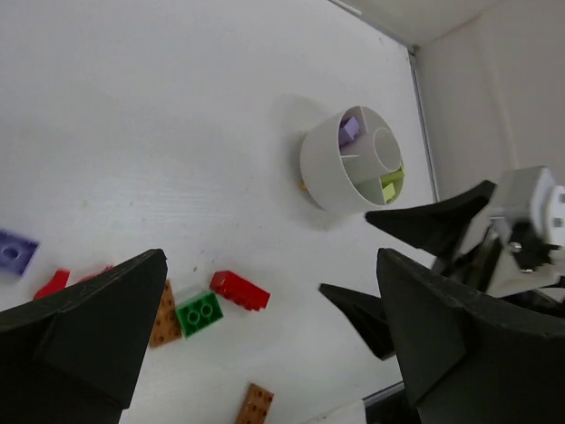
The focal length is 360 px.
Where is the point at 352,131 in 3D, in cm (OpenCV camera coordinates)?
(9.5, -11.0, 48.7)

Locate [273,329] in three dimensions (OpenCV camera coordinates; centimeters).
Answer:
(-1.2, 15.0, 45.2)

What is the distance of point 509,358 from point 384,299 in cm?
7.8

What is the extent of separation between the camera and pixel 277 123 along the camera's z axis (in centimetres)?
52.9

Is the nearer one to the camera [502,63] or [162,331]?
[162,331]

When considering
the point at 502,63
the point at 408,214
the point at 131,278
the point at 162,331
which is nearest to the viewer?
the point at 131,278

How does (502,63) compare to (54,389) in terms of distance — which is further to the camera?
(502,63)

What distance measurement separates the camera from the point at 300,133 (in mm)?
557

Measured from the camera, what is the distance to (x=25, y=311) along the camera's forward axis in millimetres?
84

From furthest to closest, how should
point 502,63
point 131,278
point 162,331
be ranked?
point 502,63 > point 162,331 > point 131,278

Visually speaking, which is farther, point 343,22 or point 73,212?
point 343,22

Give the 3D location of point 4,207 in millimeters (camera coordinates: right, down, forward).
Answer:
(-242, -4, 305)

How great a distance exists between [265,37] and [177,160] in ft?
0.882

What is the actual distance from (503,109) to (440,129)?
14.0cm

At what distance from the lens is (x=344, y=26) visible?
0.700 m

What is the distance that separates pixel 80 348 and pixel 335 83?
630 mm

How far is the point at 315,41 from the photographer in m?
0.630

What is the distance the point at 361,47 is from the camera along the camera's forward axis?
723mm

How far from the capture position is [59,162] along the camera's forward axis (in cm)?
33.9

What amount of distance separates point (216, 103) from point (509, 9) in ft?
2.295

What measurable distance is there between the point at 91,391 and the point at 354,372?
497mm

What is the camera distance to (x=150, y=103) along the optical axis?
1.347 ft

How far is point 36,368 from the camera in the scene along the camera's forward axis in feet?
0.243
